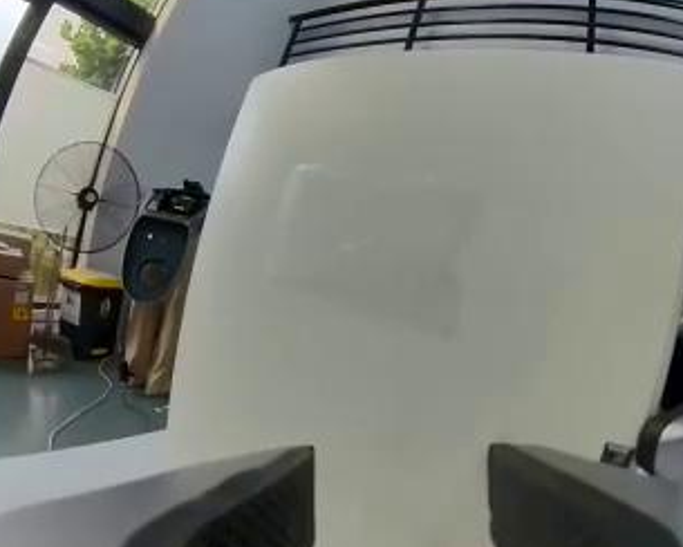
1. So how far away from us is the spot at pixel (104, 346) in this picture? Reply in plain English.
Maybe 2.08 m.
2. I'd like the distance from the camera to the spot at pixel (307, 45). Reply in plain English.
I'd say 3.28 m.
3. Work out how far the spot at pixel (151, 397) is from the camera's viewpoint. Reply in plain English.
Roughly 1.81 m from the viewpoint.
4. What depth does the camera see the spot at pixel (162, 75) at? Reply in plain English.
I'd estimate 2.57 m.
5. How far away from the viewer does the spot at pixel (225, 90) sit? Reply in plain English.
The spot at pixel (225, 90) sits about 3.08 m away.
6. Length of the straight line joining the spot at pixel (162, 75) and the spot at pixel (307, 45)? Reply in plain English.
Roughly 1.55 m in a straight line.
7. Checking: how far is the spot at pixel (128, 153) from my camera right now? Reply in plain English.
Its depth is about 2.54 m.
8. how far away is the spot at pixel (131, 406) from the camera in this shot
Reply in plain English.
1.65 m.
